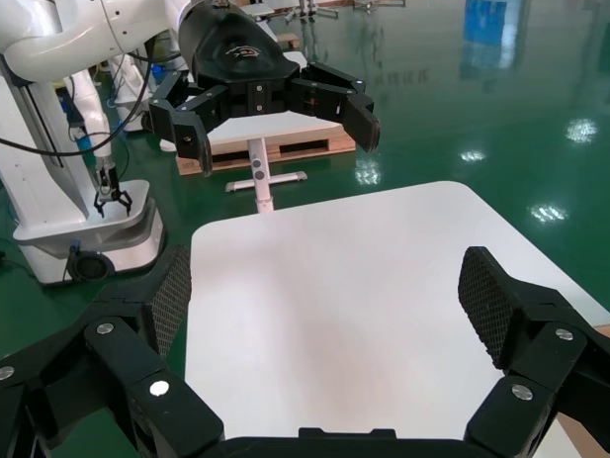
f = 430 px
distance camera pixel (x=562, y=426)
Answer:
18.8 in, roughly.
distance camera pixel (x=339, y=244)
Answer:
30.5 in, roughly.
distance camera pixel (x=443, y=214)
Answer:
33.6 in, roughly.
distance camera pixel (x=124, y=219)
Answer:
46.9 in, roughly.
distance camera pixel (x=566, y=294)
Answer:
24.8 in, roughly.
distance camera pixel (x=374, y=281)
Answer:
27.2 in, roughly.
